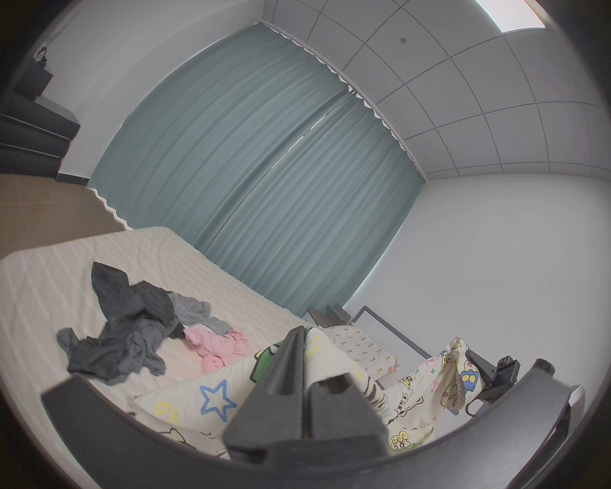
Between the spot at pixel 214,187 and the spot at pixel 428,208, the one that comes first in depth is the spot at pixel 214,187.
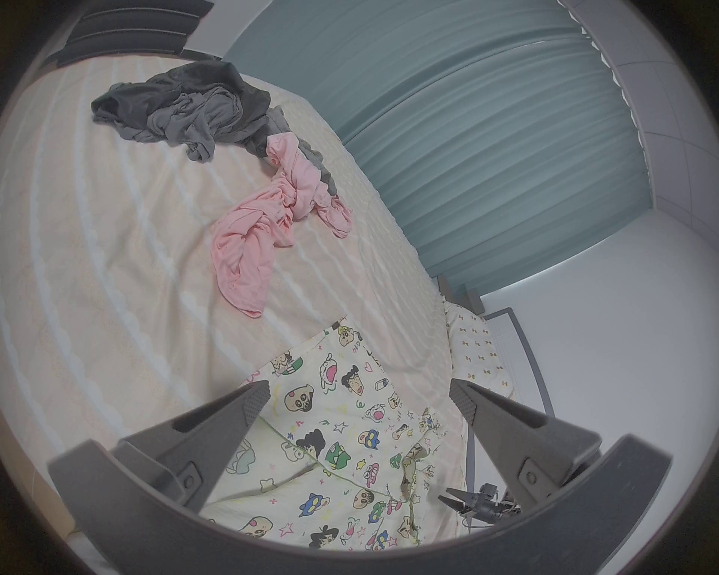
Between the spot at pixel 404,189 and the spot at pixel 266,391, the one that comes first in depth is the spot at pixel 266,391.
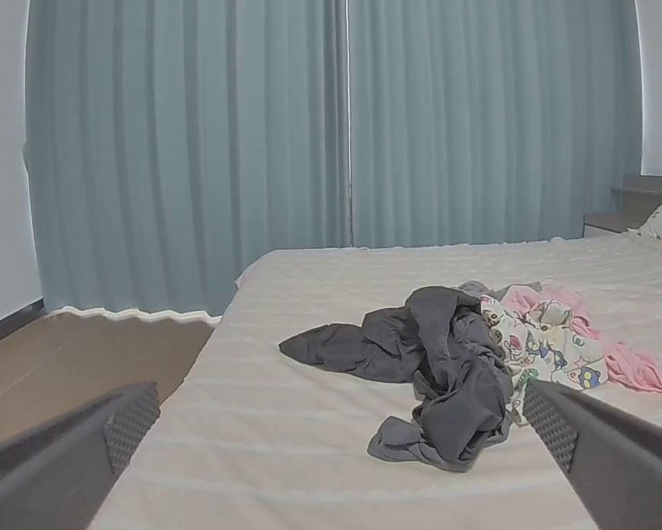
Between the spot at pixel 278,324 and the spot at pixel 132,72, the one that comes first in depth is the spot at pixel 278,324.
